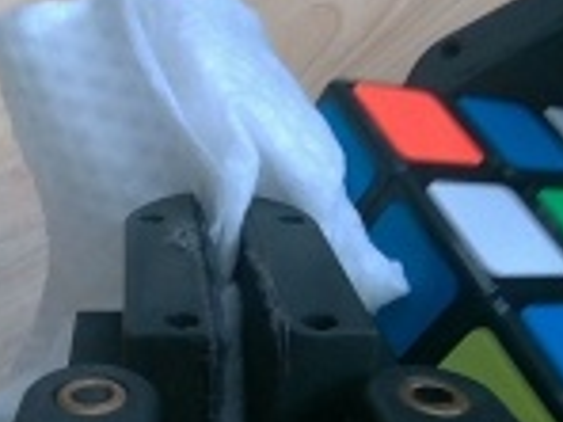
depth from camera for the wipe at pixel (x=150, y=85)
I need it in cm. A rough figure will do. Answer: 8cm from the camera.
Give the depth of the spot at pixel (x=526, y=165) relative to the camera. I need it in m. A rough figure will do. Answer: It's 0.12m away.
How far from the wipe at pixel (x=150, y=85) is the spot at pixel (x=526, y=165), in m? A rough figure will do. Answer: 0.05m or so.
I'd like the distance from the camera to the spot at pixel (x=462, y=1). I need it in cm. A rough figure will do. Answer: I'd estimate 32cm.
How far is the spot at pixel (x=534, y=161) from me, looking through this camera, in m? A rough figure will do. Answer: Somewhere near 0.12m.
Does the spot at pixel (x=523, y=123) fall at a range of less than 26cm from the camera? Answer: Yes.
